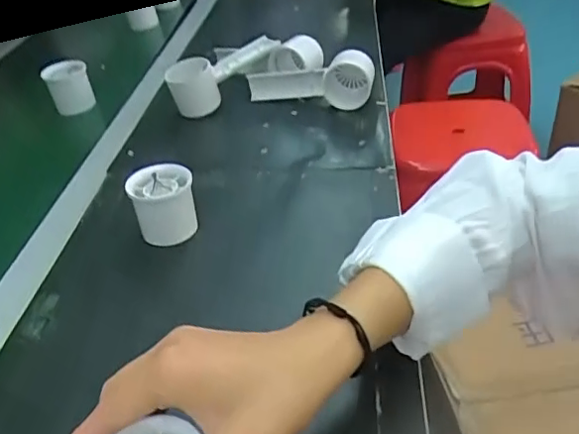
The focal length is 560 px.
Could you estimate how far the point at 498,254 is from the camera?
348mm

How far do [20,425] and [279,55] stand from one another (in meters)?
0.525

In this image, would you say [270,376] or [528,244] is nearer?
[270,376]

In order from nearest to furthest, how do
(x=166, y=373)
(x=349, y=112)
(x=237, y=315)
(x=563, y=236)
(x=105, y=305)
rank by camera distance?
(x=166, y=373) → (x=563, y=236) → (x=105, y=305) → (x=237, y=315) → (x=349, y=112)

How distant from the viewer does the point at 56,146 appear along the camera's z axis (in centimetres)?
75.9

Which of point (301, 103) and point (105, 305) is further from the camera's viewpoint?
point (301, 103)

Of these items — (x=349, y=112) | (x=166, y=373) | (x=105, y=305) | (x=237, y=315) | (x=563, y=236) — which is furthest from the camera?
(x=349, y=112)

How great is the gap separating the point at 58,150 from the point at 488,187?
0.593 meters

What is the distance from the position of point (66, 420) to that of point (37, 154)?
436 millimetres

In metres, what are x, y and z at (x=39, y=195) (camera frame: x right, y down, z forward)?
(-0.344, -0.029, 0.776)

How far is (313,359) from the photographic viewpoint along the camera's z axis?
0.909 ft

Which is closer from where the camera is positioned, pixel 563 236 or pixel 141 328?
pixel 563 236

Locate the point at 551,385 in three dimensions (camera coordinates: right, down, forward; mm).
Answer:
(341, 220, 733)

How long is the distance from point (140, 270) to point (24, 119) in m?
0.355

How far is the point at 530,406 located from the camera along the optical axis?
0.727 meters

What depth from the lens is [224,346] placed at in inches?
10.97

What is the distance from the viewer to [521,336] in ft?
2.433

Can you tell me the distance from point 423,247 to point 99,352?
280 mm

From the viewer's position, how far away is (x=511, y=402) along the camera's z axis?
72.9cm

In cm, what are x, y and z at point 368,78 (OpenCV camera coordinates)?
(9.5, -16.7, 68.1)

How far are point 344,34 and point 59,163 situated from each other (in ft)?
2.276

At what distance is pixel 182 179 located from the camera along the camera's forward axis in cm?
49.9

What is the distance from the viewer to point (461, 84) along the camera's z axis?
5.474 ft
